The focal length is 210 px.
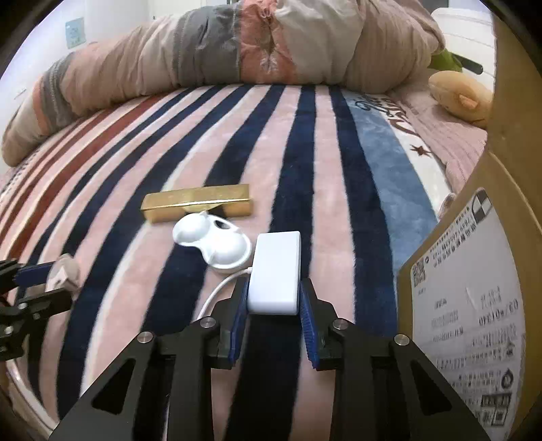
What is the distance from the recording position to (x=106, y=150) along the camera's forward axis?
23.8 cm

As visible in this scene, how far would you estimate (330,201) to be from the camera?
0.168 metres

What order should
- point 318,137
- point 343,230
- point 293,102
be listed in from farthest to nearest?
point 293,102, point 318,137, point 343,230

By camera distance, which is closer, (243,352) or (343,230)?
(243,352)

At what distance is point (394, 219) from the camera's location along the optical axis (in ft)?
0.514

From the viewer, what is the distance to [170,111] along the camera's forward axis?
1.020ft

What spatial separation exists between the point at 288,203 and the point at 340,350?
120mm

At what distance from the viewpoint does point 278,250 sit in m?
0.121

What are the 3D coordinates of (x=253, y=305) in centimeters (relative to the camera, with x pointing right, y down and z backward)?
(-0.9, 3.9, -10.5)

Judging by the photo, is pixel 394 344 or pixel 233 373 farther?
pixel 233 373

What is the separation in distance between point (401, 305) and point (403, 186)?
0.133m

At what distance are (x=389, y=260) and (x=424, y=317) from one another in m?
0.061

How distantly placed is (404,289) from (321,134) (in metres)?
0.209

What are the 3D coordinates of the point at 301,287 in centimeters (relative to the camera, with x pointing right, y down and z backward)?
(1.7, 3.0, -10.8)

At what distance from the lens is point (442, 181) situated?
0.188 metres

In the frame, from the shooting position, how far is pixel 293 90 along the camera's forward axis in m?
0.366

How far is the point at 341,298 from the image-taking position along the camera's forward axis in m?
0.120

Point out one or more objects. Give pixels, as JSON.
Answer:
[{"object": "rolled duvet", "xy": [236, 47]}]
